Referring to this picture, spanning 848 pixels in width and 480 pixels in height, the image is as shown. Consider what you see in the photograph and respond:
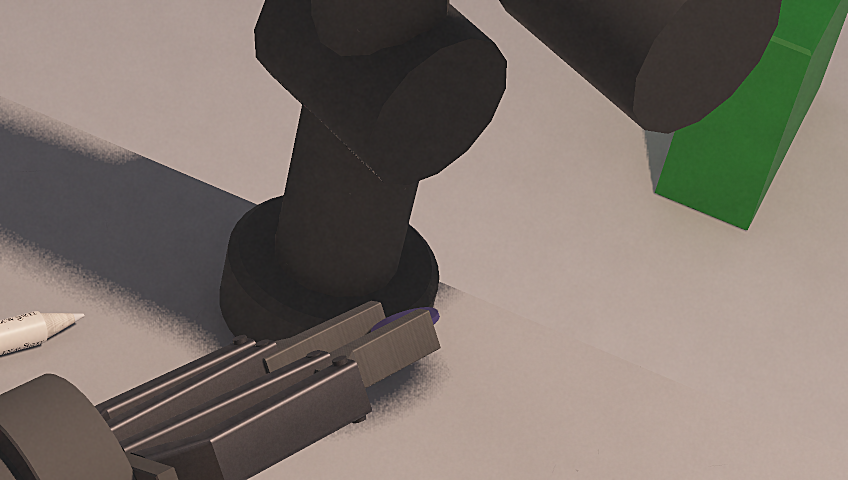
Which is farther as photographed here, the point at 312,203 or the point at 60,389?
the point at 312,203

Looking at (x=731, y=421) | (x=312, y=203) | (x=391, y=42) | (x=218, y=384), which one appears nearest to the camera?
(x=218, y=384)

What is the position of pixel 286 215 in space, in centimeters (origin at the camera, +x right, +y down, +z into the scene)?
(-5.7, -1.0, 101.2)

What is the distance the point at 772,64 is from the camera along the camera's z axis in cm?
250.3

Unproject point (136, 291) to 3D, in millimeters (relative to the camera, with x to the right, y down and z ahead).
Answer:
(-124, 22, 1049)

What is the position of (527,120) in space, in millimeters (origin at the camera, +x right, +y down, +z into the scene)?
(115, -133, 2710)

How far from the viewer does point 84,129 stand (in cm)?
255.0

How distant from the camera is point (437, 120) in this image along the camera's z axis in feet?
3.132

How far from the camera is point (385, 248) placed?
1.010 m

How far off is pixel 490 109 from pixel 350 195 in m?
0.066

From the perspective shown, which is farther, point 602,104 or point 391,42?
point 602,104

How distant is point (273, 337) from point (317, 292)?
1.03 inches

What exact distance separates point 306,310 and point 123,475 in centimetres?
34.2

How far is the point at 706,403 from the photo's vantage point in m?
1.065

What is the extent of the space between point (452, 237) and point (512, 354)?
4.818 ft

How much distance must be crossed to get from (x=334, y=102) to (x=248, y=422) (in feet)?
0.919

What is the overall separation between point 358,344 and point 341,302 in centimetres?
29.1

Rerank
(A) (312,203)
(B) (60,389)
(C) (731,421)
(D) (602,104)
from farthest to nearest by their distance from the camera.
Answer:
(D) (602,104) > (C) (731,421) > (A) (312,203) > (B) (60,389)

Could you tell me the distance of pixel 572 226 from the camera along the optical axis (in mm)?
2584

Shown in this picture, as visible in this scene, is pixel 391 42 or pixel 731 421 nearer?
pixel 391 42

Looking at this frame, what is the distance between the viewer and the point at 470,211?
2.570 meters

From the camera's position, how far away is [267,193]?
252.8 cm

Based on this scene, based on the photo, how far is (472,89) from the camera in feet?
3.140
